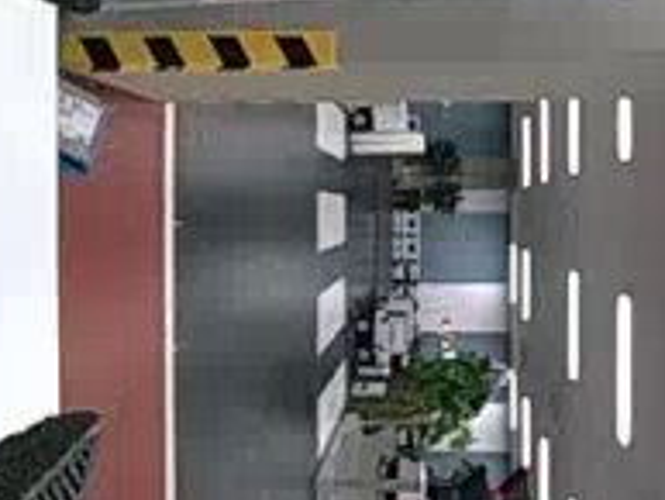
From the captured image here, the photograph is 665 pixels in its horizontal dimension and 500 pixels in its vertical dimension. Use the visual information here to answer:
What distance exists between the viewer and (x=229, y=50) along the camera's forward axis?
83.43 inches

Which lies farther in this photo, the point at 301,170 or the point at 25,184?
the point at 301,170

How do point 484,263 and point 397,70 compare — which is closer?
point 397,70

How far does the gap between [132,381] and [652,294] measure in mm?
4000

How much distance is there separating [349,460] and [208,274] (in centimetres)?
485.2

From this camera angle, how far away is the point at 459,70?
2.157 m

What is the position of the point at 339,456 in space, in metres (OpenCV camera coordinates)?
(0.091, 2.061, 7.607)

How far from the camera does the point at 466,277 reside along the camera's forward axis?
41.515ft

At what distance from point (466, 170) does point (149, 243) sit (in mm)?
10127

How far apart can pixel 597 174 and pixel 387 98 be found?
528.2 centimetres

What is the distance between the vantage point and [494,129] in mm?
12426

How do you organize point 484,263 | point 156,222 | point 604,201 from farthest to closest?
point 484,263
point 604,201
point 156,222

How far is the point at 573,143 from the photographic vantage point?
8.416 metres

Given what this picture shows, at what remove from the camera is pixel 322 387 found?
7118 mm

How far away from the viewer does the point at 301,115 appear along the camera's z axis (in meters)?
6.067

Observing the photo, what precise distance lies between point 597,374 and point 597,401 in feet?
0.893

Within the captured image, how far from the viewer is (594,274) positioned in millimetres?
7525

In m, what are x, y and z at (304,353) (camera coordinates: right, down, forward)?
(-0.208, 0.844, 6.249)

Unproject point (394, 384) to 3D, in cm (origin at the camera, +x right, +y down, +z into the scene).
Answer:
(79.3, 166.1, 934.3)

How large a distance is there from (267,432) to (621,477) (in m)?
3.328

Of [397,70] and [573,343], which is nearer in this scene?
[397,70]

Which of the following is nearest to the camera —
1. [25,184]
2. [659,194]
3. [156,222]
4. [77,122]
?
[25,184]

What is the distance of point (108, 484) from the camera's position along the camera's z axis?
2.807m
